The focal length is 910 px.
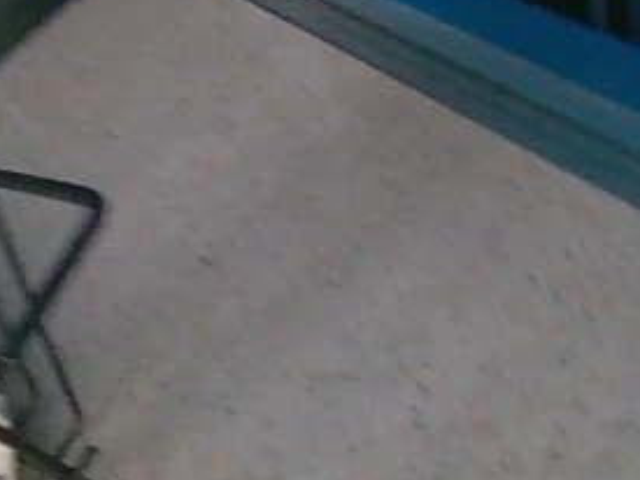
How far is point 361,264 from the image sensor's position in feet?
1.12

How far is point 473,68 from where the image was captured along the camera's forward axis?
42.4 cm

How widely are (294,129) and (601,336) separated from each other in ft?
0.54

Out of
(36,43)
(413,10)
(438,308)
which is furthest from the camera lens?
(36,43)

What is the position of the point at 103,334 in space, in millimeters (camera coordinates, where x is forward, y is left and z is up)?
(364, 88, -38)

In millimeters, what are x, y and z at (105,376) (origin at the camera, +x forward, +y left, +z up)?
(350, 84, -53)

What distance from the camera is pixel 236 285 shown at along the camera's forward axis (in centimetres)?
35.7

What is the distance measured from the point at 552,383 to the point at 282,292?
107 millimetres

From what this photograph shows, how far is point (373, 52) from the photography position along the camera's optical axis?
1.415 feet

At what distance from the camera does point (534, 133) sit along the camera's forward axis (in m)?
0.37

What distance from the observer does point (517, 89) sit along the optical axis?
0.41m

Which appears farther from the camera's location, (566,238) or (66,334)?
(66,334)

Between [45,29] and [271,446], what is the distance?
31.4 centimetres

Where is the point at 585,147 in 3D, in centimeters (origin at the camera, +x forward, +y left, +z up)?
(36.1, -10.1, 3.5)

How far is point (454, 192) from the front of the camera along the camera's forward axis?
1.145ft

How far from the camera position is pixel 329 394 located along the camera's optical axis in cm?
31.4

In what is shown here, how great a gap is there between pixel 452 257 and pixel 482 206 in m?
0.02

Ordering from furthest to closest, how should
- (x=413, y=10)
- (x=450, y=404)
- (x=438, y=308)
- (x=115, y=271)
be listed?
1. (x=413, y=10)
2. (x=115, y=271)
3. (x=438, y=308)
4. (x=450, y=404)

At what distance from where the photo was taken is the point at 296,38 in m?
0.43

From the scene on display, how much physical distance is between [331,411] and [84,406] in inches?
3.99

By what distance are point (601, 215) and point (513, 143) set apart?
0.05m

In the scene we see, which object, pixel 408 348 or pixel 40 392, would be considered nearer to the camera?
pixel 408 348

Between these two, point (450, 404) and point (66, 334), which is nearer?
point (450, 404)
